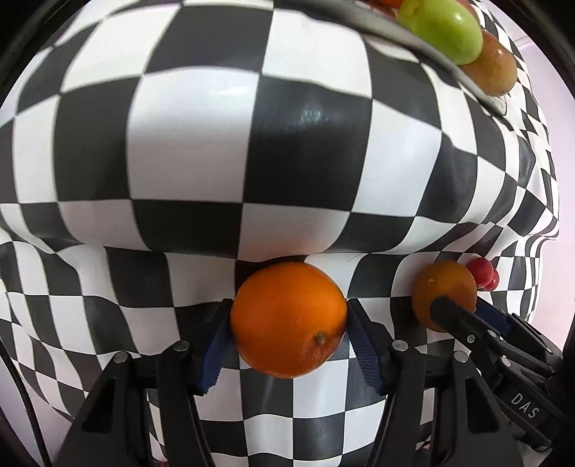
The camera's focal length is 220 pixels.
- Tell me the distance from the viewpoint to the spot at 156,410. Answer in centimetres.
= 11.5
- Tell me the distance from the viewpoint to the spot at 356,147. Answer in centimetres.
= 8.3
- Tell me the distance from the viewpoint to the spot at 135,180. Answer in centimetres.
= 7.0
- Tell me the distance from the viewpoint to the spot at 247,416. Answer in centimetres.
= 12.4
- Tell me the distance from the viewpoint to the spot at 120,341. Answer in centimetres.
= 11.5
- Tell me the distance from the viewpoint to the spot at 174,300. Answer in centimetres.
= 12.2
